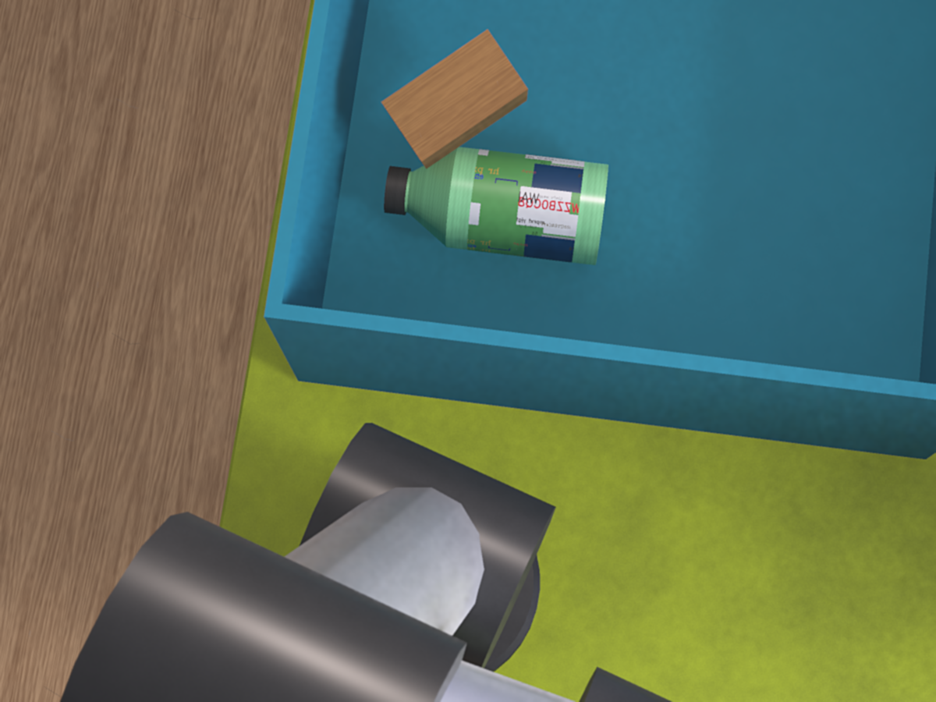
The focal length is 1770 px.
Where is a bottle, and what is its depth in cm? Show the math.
Pixel: (505, 203)
Edge pixels: (385, 189), (602, 215)
Span in the image = sqrt((602 - 385)^2 + (215 - 189)^2) = 219 px
Physical span: about 13.7 cm
Depth = focal length * physical span / span in the image = 1770 * 13.7 / 219 = 110.7 cm
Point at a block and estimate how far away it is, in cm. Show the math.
Pixel: (456, 99)
Edge pixels: (403, 135), (509, 63)
Span in the image = sqrt((509 - 403)^2 + (135 - 63)^2) = 128 px
Physical span: about 7.6 cm
Depth = focal length * physical span / span in the image = 1770 * 7.6 / 128 = 105.1 cm
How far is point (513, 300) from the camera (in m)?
1.14
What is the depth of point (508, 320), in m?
1.13
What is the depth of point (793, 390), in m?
0.97
